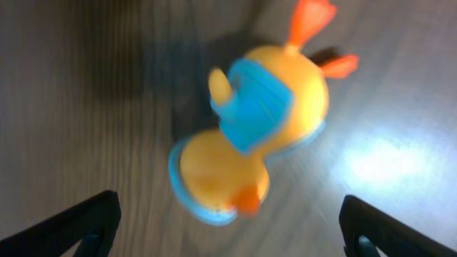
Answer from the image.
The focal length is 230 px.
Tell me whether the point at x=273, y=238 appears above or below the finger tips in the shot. In the shot, the point at x=273, y=238 is below the finger tips.
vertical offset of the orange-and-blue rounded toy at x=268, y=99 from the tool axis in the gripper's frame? Go 1.6 inches up.
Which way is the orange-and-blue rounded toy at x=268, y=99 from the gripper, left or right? Pretty sure it's right.
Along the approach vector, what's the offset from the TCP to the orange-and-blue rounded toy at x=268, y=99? 0.9 inches more.
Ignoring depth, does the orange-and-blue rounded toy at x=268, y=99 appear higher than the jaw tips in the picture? Yes.
